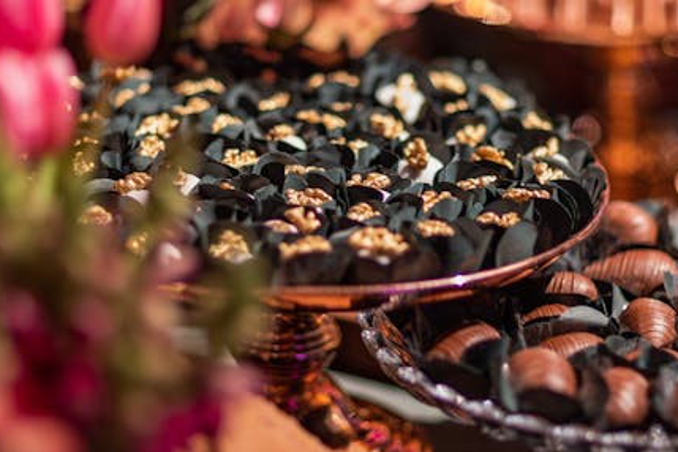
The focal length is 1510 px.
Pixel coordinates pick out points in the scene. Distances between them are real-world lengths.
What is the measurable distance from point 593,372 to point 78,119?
348 millimetres

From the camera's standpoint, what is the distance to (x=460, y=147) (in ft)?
2.90

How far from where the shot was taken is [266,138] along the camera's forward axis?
90cm

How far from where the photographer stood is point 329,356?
935 millimetres

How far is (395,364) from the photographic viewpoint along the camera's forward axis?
77 cm

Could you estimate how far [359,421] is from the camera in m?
0.97

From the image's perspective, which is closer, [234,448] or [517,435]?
[234,448]

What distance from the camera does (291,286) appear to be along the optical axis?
2.36 feet

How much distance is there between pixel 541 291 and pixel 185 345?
1.21 ft

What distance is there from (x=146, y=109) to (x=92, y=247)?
44 centimetres

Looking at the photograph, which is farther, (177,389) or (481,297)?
(481,297)

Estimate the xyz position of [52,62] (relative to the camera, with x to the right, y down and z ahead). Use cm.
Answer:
(-10, -6, 53)

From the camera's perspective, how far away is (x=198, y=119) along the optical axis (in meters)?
0.91

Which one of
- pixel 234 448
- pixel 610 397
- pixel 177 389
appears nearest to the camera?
pixel 177 389

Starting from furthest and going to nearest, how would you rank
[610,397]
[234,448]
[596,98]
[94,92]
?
1. [596,98]
2. [94,92]
3. [610,397]
4. [234,448]

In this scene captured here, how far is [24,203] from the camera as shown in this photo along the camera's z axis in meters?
0.49

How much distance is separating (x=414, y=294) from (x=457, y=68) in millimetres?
323

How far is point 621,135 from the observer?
149 centimetres

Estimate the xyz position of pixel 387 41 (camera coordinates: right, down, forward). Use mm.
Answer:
(55, -207, 1689)

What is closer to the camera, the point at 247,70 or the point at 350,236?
the point at 350,236

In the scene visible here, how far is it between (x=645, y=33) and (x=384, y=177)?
24.1 inches

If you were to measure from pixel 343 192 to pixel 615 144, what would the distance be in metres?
0.75

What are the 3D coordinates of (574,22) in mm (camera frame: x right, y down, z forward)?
(217, -188, 1384)
